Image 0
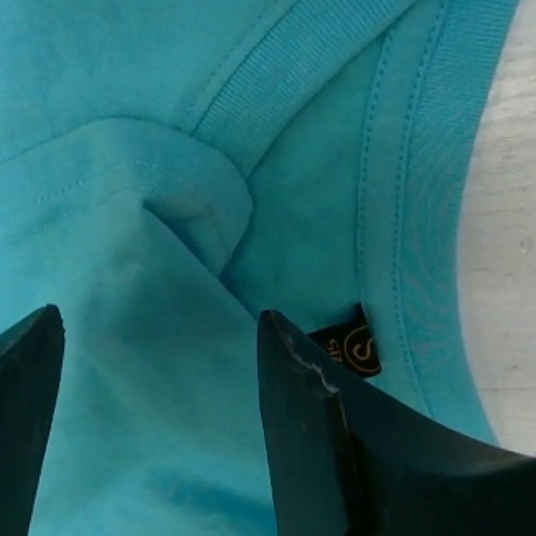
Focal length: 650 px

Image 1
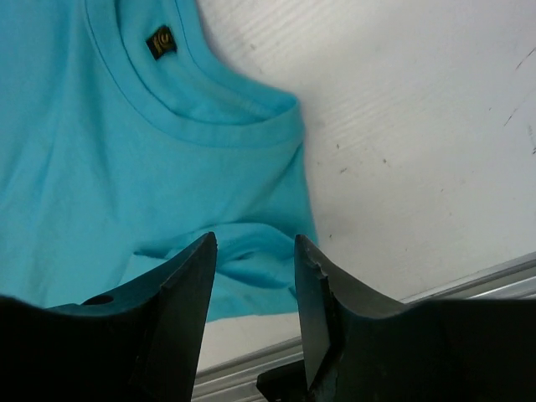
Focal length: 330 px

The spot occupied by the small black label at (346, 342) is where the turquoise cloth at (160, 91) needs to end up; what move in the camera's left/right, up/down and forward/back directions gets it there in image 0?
0.046 m right, 0.060 m down and 0.013 m forward
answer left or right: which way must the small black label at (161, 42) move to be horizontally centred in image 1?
Right
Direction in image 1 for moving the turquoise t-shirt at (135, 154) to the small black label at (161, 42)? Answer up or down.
Up
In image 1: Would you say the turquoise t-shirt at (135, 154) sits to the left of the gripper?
Yes
